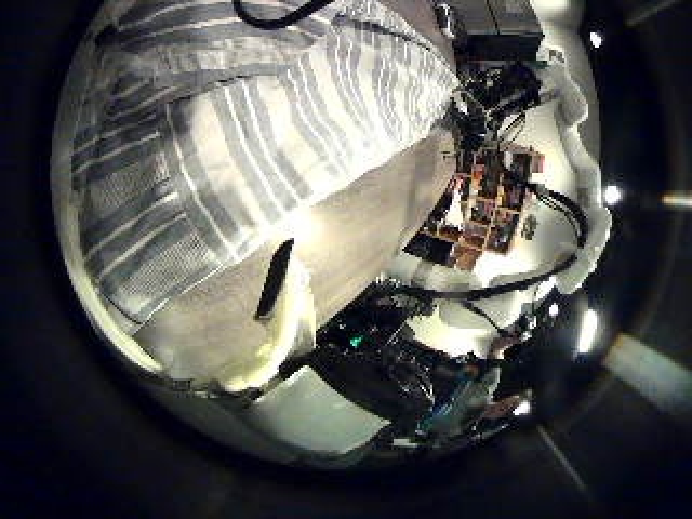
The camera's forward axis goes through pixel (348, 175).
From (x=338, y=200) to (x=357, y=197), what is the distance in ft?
0.12

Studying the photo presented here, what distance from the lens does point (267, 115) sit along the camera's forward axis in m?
0.11

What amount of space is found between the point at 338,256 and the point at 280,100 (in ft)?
0.69

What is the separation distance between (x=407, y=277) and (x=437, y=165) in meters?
0.37

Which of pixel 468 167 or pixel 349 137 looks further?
pixel 468 167

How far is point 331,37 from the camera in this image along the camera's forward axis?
140 mm

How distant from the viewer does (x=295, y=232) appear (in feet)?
0.55

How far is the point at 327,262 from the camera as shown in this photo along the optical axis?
20.9 centimetres

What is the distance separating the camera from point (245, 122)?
0.10 m

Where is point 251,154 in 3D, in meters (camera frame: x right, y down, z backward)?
(-0.067, -0.014, -0.103)

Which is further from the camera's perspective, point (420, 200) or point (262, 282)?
point (420, 200)

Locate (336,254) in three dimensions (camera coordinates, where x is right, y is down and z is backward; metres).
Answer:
(-0.018, 0.112, -0.218)

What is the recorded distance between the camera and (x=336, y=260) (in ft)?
0.72

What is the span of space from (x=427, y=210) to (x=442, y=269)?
185 mm

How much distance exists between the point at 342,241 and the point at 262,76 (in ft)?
0.71

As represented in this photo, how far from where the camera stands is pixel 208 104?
0.263 ft

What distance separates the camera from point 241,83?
94 millimetres

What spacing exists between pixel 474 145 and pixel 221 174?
398 millimetres

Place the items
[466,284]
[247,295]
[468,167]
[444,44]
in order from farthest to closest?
1. [468,167]
2. [444,44]
3. [466,284]
4. [247,295]

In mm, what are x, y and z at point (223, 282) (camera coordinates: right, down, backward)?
(-121, 104, -113)

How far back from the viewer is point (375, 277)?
313 mm

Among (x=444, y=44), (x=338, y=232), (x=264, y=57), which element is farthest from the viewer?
(x=444, y=44)
